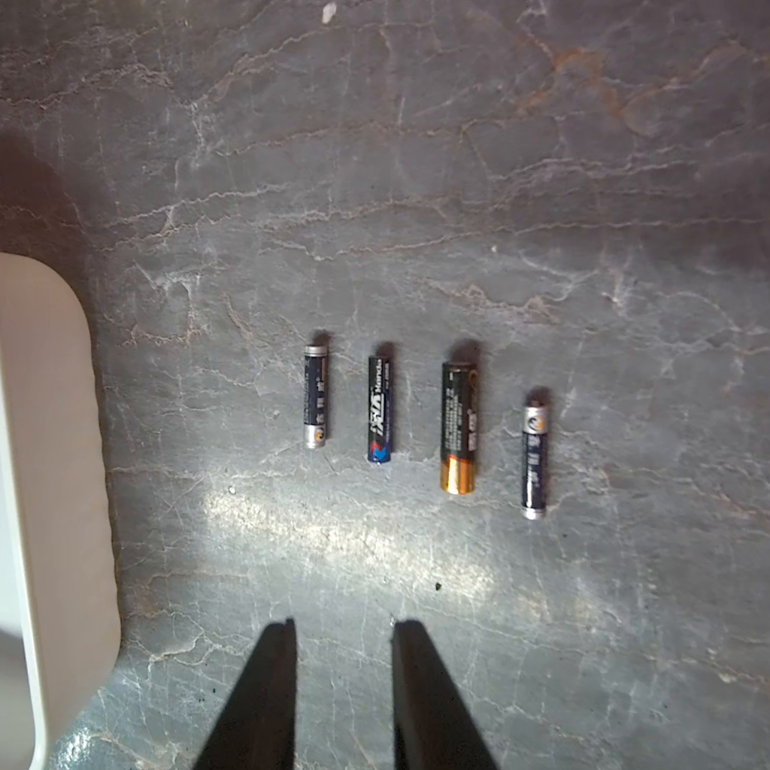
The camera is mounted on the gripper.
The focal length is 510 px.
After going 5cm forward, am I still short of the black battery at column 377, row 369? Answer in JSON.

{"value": true}

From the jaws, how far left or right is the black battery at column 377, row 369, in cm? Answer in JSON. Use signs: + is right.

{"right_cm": 1.6}

